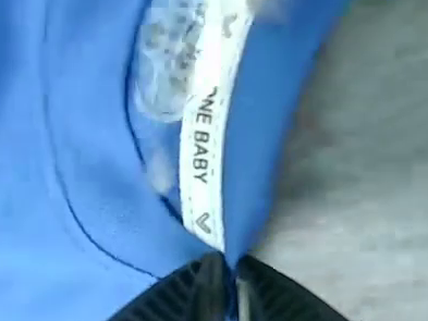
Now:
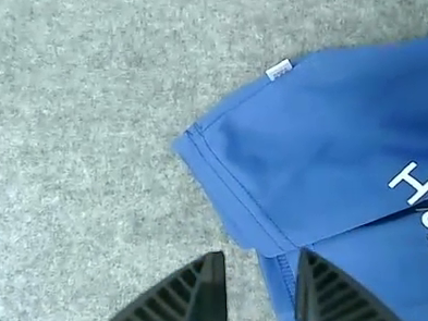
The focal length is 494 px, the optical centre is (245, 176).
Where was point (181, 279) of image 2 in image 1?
on the gripper
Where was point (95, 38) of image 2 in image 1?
out of view
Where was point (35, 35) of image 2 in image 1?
out of view
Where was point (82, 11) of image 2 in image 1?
out of view
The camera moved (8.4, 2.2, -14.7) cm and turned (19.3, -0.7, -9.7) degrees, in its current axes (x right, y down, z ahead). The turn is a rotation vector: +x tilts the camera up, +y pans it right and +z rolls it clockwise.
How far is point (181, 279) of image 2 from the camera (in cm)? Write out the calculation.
In image 1: it moves with the camera, so can't triangulate
Depth by eye ≈ 12.1 cm
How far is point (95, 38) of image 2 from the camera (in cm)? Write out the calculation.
In image 1: out of view, so can't triangulate
Depth by eye ≈ 25.8 cm
